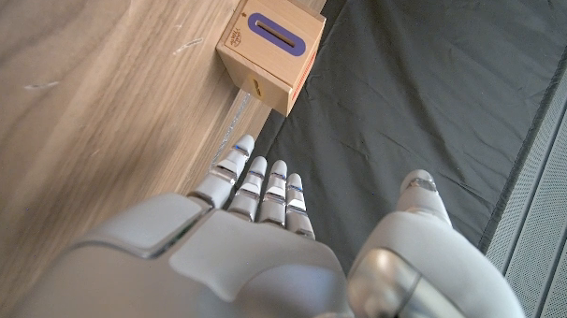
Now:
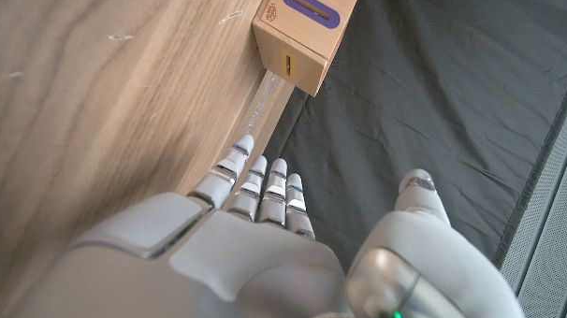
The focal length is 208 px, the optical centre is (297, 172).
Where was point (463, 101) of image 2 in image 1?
[442, 115]
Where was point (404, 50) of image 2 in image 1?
[386, 64]
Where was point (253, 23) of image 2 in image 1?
[217, 48]
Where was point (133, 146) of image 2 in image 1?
[72, 184]
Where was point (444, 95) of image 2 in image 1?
[424, 109]
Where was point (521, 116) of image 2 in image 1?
[496, 131]
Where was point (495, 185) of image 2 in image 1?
[471, 197]
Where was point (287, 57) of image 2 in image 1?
[255, 81]
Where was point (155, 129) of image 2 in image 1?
[100, 164]
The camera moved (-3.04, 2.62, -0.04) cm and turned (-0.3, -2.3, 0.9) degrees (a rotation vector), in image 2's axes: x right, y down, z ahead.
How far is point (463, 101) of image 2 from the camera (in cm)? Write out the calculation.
Match in image 1: (442, 115)
Lens distortion: small
With the camera's turn undone = (442, 115) rotated by (0.3, 2.3, -0.9) degrees = (454, 110)
Disparity in x = 454 - 463 = -9 px, too small to triangulate
Estimated depth ~ 70.3 cm
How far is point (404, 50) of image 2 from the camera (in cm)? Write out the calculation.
Match in image 1: (386, 64)
Lens distortion: small, but non-square pixels can throw off triangulation
Estimated depth ~ 69.6 cm
